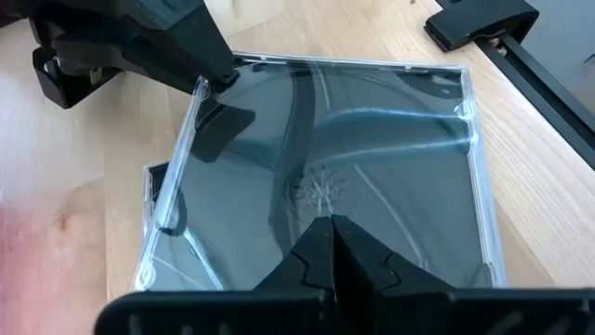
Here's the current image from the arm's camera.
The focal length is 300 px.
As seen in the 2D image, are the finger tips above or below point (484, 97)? Below.
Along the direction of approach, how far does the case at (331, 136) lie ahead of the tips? Approximately 1.5 inches.
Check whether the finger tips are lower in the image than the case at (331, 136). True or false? True.
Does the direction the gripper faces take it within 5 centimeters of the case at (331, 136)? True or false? True.
